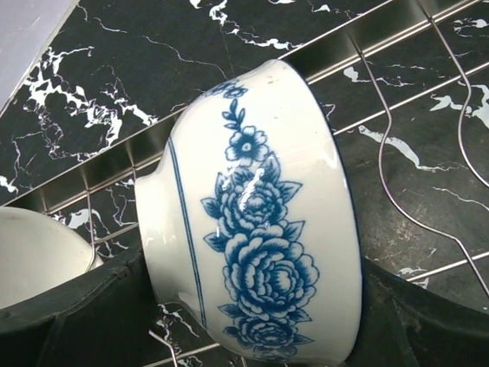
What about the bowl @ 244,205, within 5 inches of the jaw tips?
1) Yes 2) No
1
